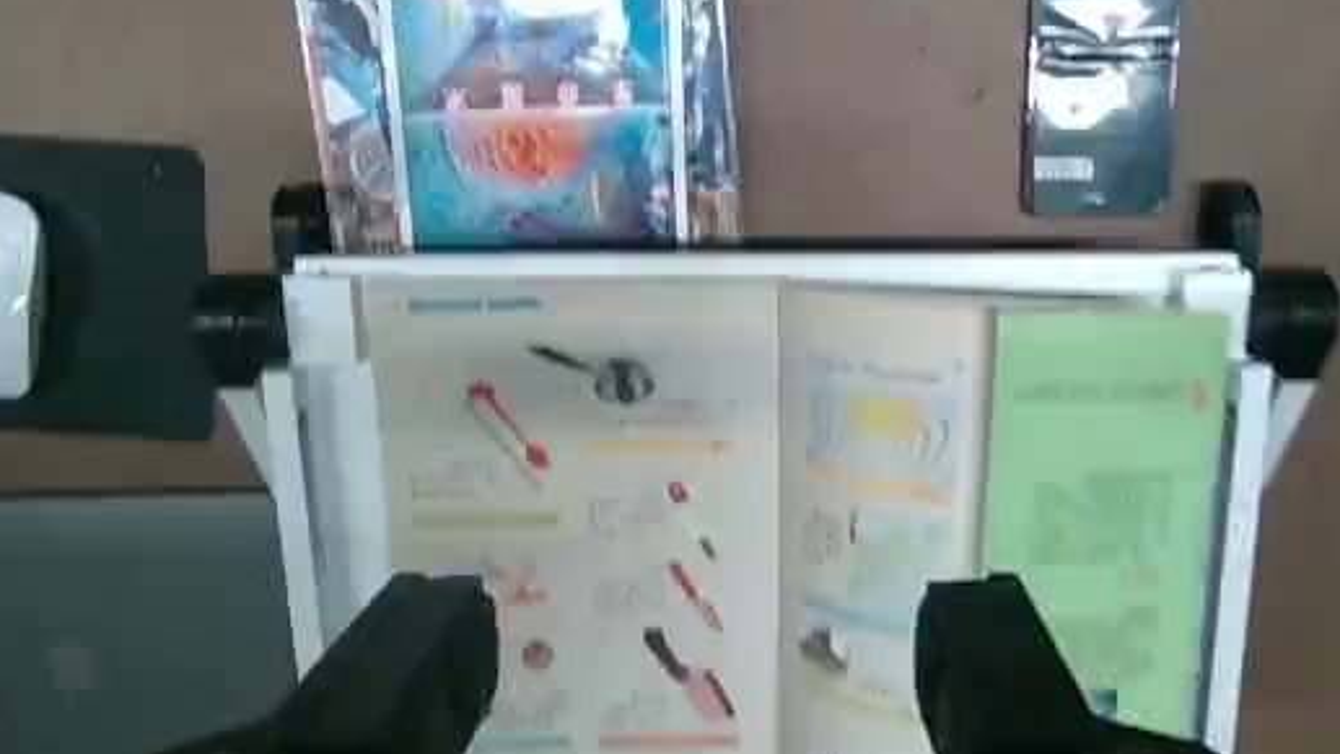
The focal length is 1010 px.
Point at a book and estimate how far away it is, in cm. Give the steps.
Position in the image: (708, 488)
Edges: (390, 552), (1208, 606)
Size in the image = √((1208 - 390)² + (606 - 552)²) = 820 px
Actual size ≈ 33.4 cm
Depth = focal length · actual size / size in the image = 1010 · 33.4 / 820 = 41.1 cm
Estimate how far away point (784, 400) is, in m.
0.410
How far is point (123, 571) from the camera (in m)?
0.559
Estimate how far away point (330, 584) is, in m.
0.436
